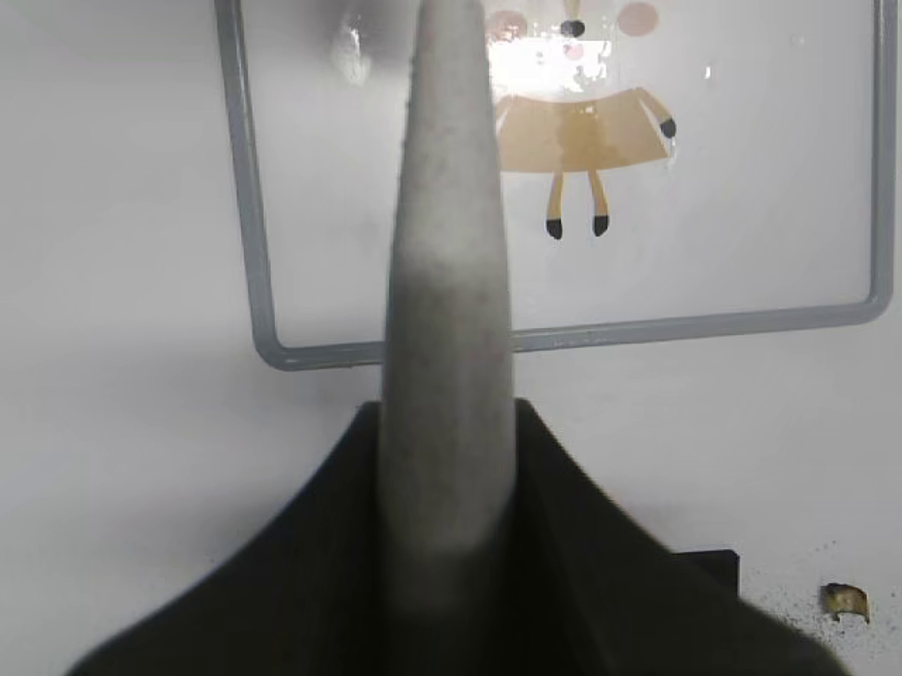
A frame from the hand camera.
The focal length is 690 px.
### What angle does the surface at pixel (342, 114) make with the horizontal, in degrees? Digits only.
1

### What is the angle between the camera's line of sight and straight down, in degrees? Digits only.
11

